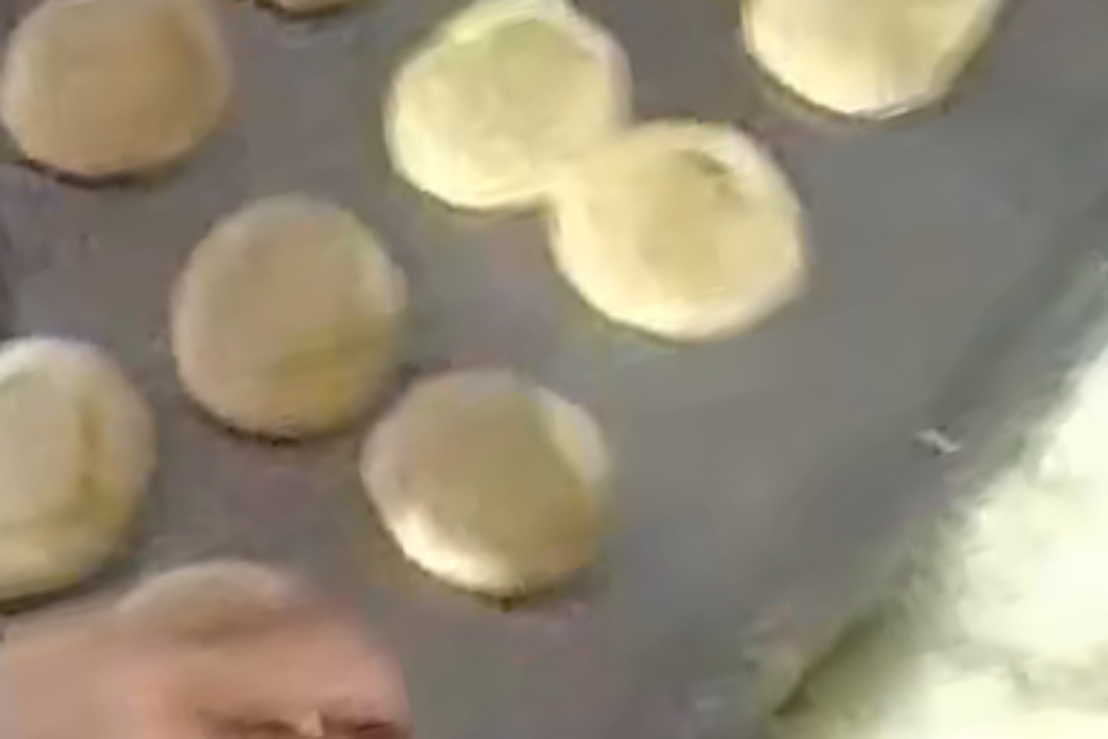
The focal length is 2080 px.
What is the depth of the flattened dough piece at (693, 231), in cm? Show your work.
Edges: (548, 231), (807, 232)
Real size ~ 8.1 cm
Apparent size = sqrt((807 - 548)**2 + (232 - 231)**2) = 259 px
Depth = focal length * real size / apparent size = 2080 * 8.1 / 259 = 65.1 cm
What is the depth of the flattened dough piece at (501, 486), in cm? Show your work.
Edges: (361, 485), (611, 485)
Real size ~ 7.4 cm
Apparent size = 611 - 361 = 250 px
Depth = focal length * real size / apparent size = 2080 * 7.4 / 250 = 61.6 cm
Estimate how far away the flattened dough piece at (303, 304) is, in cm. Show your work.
Edges: (288, 196), (288, 442)
Real size ~ 7.6 cm
Apparent size = 442 - 196 = 246 px
Depth = focal length * real size / apparent size = 2080 * 7.6 / 246 = 64.3 cm
